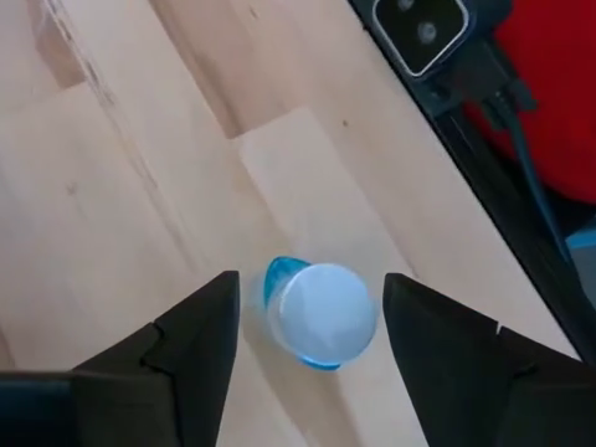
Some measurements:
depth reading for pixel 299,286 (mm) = 96
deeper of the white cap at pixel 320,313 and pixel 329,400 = pixel 329,400
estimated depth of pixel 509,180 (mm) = 216
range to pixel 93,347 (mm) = 162
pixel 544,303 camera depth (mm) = 211
